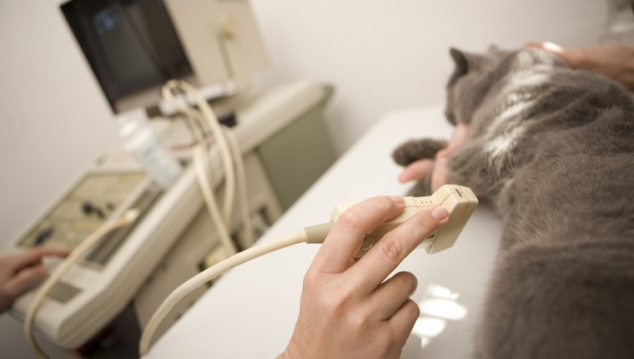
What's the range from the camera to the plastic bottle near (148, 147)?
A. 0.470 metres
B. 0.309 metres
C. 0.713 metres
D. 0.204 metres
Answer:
C
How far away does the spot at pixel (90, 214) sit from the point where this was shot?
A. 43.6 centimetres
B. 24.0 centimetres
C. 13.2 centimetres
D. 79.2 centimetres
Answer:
D
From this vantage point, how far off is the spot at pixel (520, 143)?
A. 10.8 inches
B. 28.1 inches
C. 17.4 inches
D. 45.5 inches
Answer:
C
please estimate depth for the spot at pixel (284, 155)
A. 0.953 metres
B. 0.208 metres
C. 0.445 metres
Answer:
A
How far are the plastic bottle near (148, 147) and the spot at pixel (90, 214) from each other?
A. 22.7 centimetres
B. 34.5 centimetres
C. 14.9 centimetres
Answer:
A
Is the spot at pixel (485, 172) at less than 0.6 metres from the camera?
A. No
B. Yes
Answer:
B
